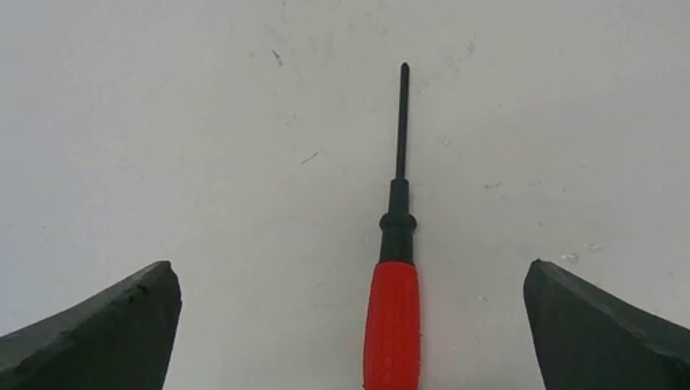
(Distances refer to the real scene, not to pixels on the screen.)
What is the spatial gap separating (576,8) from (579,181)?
0.093 metres

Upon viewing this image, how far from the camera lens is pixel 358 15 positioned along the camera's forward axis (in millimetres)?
324

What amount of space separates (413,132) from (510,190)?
5.5 centimetres

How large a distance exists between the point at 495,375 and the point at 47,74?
12.72 inches

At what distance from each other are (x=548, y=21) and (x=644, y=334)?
0.748 feet

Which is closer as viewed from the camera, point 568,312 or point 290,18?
point 568,312

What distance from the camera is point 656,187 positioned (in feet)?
0.792

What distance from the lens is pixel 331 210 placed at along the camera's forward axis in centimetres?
28.1

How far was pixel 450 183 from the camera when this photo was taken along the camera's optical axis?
26.9 centimetres

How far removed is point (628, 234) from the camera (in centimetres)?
23.7

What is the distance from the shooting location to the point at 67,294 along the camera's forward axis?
30.6cm

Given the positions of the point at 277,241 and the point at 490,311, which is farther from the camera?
the point at 277,241

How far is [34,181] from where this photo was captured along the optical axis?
0.345 m

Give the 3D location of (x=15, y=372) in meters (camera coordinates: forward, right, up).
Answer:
(0.082, -0.045, -0.024)

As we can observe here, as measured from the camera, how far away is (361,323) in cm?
25.5

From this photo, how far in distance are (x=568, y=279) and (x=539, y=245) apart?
126 mm

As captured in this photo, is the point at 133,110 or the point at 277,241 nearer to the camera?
the point at 277,241

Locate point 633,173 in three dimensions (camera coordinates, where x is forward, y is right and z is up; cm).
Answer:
(24.7, 12.2, 0.9)

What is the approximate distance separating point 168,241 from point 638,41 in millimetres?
246

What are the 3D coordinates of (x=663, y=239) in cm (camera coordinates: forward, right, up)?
(23.2, 12.7, -1.8)

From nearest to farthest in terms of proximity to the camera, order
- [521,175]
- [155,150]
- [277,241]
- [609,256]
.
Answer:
[609,256] < [521,175] < [277,241] < [155,150]

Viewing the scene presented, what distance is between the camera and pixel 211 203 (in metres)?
0.303

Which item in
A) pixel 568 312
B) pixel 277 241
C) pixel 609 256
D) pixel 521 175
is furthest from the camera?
pixel 277 241
